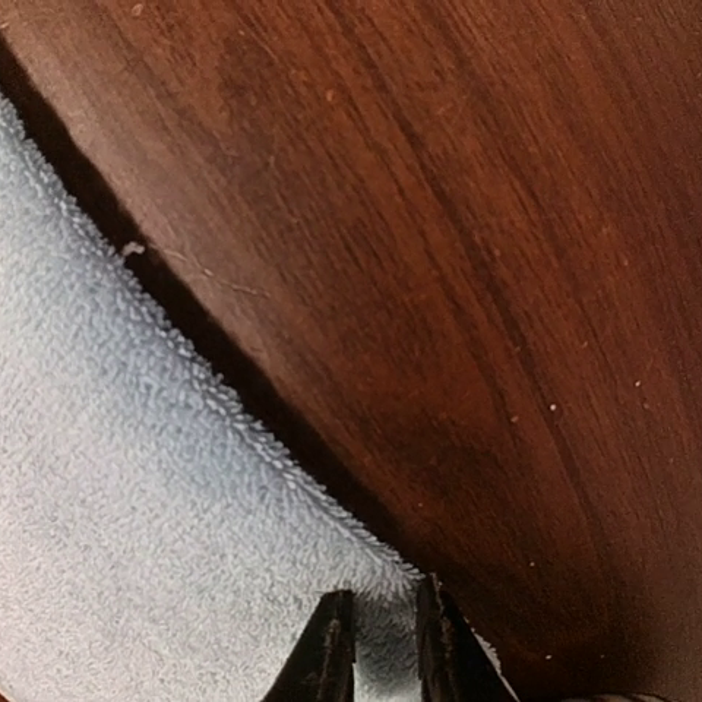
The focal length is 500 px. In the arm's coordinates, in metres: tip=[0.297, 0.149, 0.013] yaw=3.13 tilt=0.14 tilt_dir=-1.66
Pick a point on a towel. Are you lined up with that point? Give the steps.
Towel: at (117, 541)
Going straight down, the gripper lands at: (388, 613)
Error right in the image ≈ -0.056 m
Error up in the image ≈ 0.016 m
Image right, in the arm's axes = (cos(yaw), sin(yaw)) = (cos(3.13), sin(3.13)) = (-1.000, 0.012)
Image up, in the arm's axes = (-sin(yaw), cos(yaw)) = (-0.012, -1.000)
Move = error right × image right + error up × image up = -0.056 × (-1.000, 0.012) + 0.016 × (-0.012, -1.000) = (0.056, -0.017) m
New position = tip + move = (0.297, 0.149) + (0.056, -0.017) = (0.353, 0.132) m
Length of the move = √(0.056² + (-0.017)²) = 0.059 m
Lined up (within 0.02 m)? 0.059 ≥ 0.02, so no
